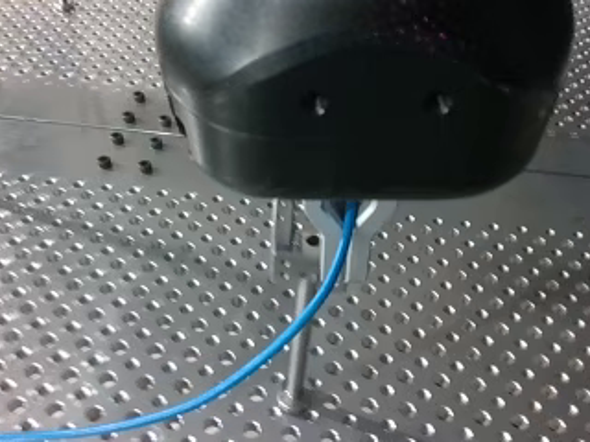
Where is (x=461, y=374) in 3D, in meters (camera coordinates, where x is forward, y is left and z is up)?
(0.313, -0.094, -0.086)

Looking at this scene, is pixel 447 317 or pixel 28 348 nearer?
pixel 28 348

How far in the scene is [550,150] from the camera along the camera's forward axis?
47.3 centimetres

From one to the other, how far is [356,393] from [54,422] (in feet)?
0.508

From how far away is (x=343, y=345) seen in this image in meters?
0.322

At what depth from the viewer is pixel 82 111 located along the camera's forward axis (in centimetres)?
47.1

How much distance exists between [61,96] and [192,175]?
0.155 metres

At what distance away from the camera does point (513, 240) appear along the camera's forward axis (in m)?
0.397

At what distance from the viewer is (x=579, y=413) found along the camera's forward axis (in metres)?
0.301

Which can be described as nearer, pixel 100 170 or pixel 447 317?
pixel 447 317

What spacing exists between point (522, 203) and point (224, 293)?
236 millimetres

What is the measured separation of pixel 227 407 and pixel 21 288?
0.149m

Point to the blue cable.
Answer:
(273,354)

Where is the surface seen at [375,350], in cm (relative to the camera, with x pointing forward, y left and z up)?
(32.1, -4.6, -7.5)

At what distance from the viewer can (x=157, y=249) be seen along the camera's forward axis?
1.203 feet

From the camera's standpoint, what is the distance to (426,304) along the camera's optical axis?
0.347 m

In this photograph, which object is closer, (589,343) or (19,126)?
(589,343)

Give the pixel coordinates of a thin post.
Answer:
[299,347]

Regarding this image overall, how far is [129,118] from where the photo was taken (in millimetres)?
462
